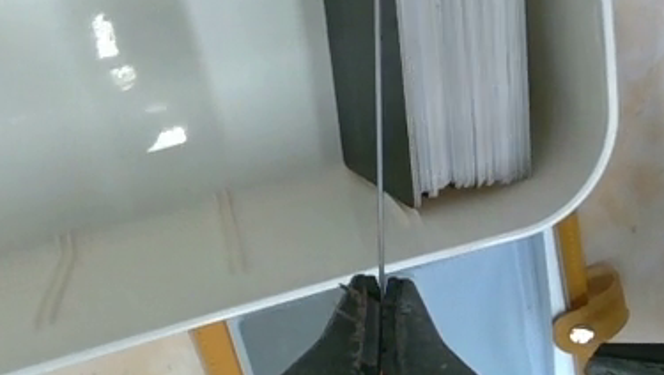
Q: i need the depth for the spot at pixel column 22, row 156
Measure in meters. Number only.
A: 0.262
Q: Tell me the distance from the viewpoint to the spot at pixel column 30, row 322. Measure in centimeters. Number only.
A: 22.4
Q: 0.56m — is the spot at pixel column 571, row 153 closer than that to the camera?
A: Yes
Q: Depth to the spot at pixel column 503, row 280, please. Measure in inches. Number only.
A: 12.4
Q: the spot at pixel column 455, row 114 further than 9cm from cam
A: Yes
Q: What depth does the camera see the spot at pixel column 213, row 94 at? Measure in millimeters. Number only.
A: 266
